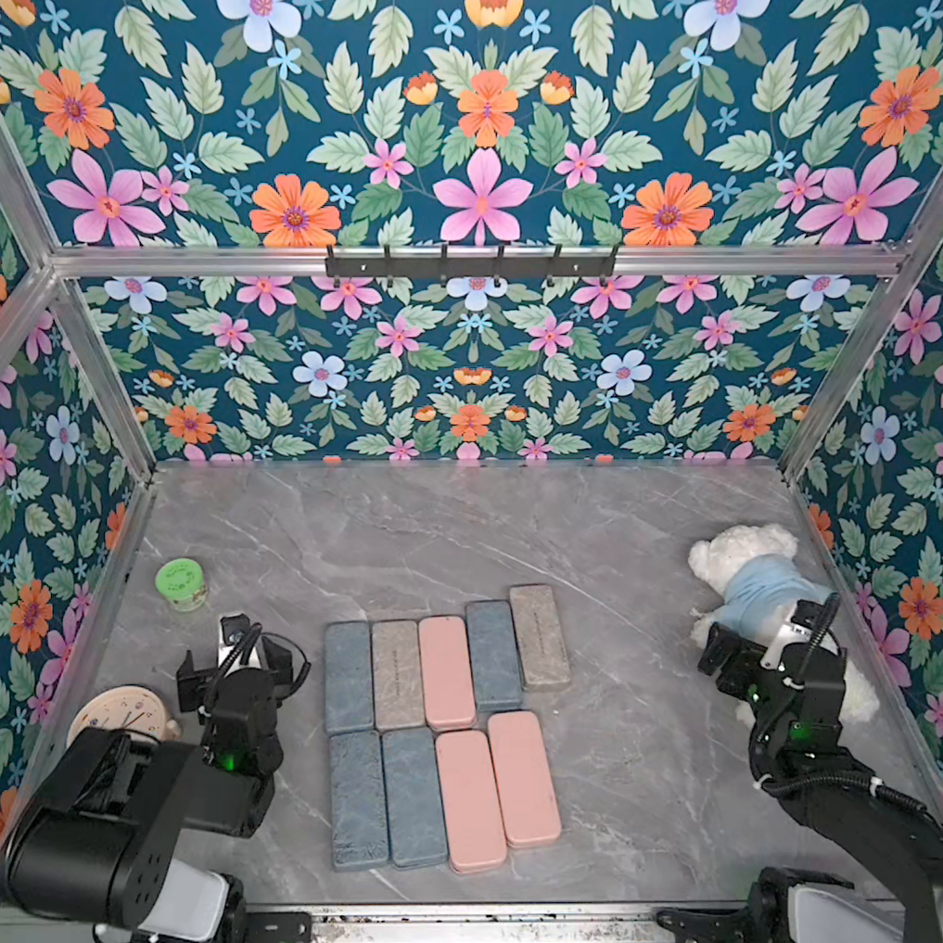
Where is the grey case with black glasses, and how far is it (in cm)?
(396, 643), 96.0 cm
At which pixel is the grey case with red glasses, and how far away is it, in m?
(348, 677), 0.930 m
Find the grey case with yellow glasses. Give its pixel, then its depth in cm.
(411, 759), 85.8 cm
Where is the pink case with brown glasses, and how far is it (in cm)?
(445, 654), 95.4 cm
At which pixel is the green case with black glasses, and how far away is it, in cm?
(541, 648), 95.9 cm
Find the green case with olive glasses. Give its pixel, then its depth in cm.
(492, 653), 94.8 cm
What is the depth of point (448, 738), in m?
0.881
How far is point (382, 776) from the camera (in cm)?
84.7
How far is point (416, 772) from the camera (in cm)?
85.0
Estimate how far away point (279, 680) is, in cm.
84.2
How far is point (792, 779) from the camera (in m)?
0.651
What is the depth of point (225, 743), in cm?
71.0
